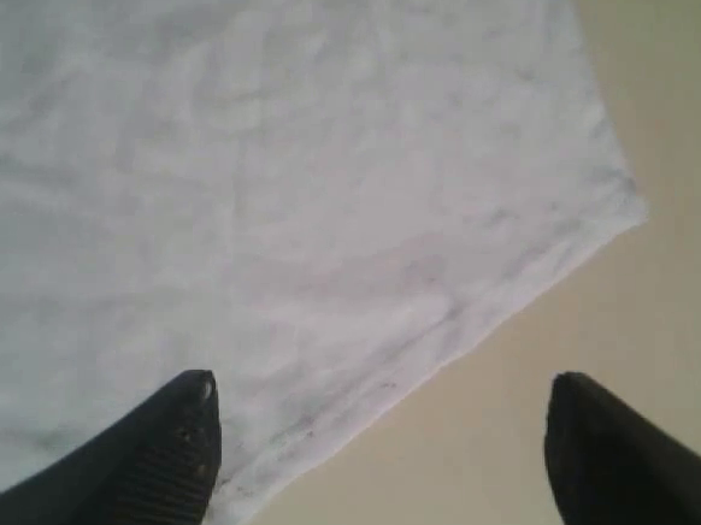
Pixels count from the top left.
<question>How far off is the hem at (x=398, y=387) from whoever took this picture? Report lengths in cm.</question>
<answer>27.8 cm</answer>
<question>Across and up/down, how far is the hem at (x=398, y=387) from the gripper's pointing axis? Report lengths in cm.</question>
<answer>right: 0.9 cm; down: 8.5 cm</answer>
